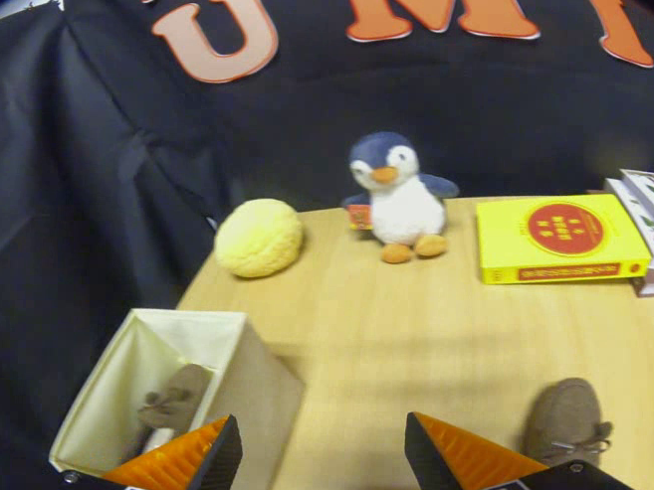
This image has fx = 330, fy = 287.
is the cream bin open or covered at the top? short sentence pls The cream bin is open at the top.
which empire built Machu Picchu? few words The Inca Empire
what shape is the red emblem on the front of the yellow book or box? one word Oval
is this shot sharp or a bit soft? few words A bit soft and blurry
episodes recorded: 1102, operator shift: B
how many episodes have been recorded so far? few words 1102 episodes
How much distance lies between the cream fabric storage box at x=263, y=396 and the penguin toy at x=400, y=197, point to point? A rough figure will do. approx 37 centimeters
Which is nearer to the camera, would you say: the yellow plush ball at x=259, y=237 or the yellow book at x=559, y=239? The yellow book, it seems.
